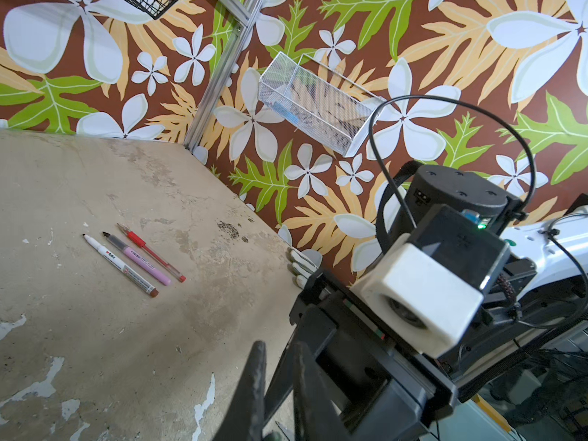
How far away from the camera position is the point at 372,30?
605 millimetres

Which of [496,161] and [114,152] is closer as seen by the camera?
[114,152]

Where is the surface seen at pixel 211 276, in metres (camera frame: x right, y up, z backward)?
(-0.150, -0.093, -0.435)

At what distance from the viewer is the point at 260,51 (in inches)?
27.86

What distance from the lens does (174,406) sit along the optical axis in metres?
0.263

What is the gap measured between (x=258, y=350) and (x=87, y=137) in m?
0.629

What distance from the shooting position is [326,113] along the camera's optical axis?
0.672 metres

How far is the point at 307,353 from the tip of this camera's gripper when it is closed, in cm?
1.5

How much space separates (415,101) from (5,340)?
30.32 inches

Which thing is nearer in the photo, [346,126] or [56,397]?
[56,397]

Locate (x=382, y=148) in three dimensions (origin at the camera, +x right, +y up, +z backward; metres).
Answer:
(0.222, 0.172, -0.646)

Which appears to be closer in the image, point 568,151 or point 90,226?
point 90,226

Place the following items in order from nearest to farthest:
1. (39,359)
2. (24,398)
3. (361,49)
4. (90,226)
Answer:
(24,398), (39,359), (90,226), (361,49)

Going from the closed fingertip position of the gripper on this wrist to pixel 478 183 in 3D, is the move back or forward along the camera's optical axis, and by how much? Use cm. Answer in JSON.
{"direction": "forward", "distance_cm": 10.2}

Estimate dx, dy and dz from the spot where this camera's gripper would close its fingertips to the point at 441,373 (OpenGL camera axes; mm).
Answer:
(90, -32, -53)

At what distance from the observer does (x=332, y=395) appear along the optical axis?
6.73 inches

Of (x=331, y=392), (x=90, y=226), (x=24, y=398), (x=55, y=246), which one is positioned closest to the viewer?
(x=331, y=392)

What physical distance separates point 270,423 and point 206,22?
791 millimetres

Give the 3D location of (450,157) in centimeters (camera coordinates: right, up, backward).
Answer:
(36.4, 13.7, -60.2)

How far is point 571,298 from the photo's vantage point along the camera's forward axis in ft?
1.111

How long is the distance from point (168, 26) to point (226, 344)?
0.632 m

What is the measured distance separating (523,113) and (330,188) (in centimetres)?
43.1

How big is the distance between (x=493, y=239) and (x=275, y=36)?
77.3 cm

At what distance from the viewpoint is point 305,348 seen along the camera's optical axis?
8.9cm

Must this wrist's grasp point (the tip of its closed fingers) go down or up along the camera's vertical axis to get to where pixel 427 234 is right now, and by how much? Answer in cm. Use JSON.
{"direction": "up", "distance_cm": 4.5}

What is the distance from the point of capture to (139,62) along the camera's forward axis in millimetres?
533

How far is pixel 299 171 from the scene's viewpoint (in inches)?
28.79
